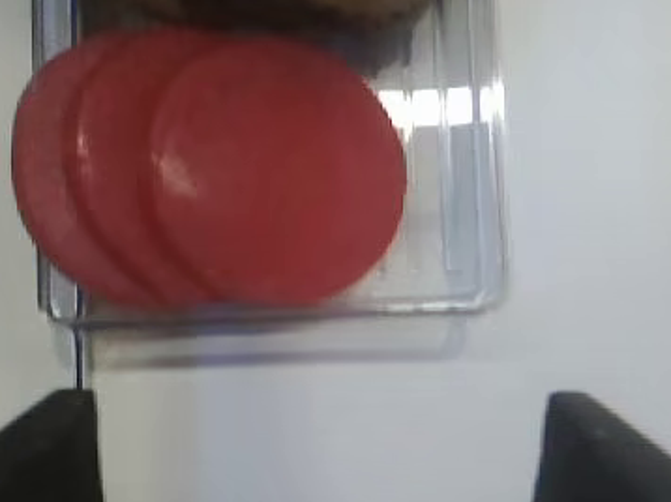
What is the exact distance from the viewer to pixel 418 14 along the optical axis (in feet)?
0.916

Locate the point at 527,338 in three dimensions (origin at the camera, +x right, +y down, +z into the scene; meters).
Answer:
(0.060, 0.027, 0.289)

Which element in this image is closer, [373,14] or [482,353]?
[373,14]

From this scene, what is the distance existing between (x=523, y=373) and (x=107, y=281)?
131mm

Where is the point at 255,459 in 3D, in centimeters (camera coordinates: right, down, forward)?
(-2.6, 6.9, 29.9)

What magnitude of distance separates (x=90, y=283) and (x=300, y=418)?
0.083 meters

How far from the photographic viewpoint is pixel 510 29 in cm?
29.6

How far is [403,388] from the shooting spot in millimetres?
293

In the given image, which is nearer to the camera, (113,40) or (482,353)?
(113,40)

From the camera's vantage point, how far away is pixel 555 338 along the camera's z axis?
287 millimetres

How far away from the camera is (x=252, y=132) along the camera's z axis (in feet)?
0.875

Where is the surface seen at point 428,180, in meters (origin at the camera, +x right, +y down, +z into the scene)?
(0.030, -0.023, 0.296)

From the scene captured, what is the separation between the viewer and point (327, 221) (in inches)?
10.66

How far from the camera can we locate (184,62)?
10.51 inches

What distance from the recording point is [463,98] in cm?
29.7

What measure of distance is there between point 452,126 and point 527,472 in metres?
0.112

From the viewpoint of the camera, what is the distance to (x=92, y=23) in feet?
0.922

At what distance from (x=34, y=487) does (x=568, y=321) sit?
8.60 inches

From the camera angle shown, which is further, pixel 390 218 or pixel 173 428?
pixel 173 428

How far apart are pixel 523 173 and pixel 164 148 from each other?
0.114 metres

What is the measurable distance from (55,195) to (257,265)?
6.0 centimetres
